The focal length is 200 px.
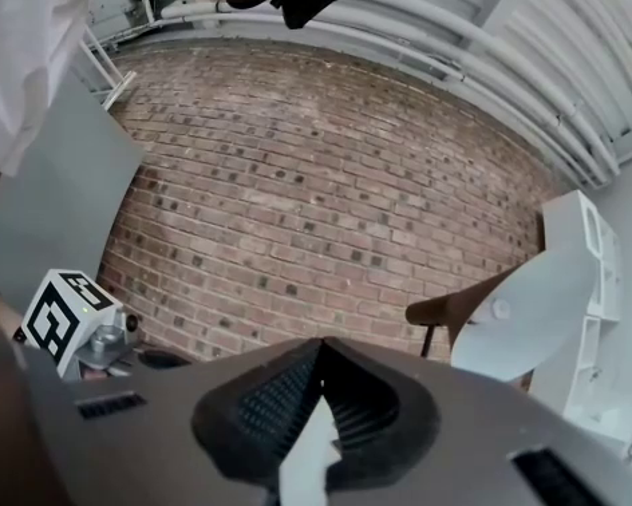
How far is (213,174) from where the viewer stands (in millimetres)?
742

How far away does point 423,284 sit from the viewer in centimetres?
74.3

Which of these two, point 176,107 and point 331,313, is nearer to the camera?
point 331,313

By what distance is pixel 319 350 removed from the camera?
0.111 metres

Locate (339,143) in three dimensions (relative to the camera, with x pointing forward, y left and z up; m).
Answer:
(0.798, -0.099, 0.472)

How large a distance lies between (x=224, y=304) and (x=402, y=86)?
1.430 metres

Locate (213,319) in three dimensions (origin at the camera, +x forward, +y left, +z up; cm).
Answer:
(67.4, 36.3, -23.9)

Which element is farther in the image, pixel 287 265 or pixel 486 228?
pixel 486 228

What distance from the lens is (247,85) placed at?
819mm

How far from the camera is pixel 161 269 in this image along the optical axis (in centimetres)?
68.0

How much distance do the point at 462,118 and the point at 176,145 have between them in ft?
5.197

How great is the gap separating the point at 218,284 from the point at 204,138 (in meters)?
0.640

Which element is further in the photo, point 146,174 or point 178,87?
point 178,87

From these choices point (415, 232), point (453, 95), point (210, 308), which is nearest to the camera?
point (210, 308)

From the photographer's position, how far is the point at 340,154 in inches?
31.11

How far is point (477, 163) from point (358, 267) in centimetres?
90.6

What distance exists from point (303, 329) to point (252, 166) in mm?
653

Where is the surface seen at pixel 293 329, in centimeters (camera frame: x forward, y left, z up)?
(69.0, 7.7, -26.8)

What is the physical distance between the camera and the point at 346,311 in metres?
0.710

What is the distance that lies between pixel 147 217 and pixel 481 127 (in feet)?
6.136

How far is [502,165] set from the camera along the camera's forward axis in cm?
88.0

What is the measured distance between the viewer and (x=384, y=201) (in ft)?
2.547

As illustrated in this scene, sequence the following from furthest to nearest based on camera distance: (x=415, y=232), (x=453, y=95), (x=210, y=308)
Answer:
(x=453, y=95), (x=415, y=232), (x=210, y=308)
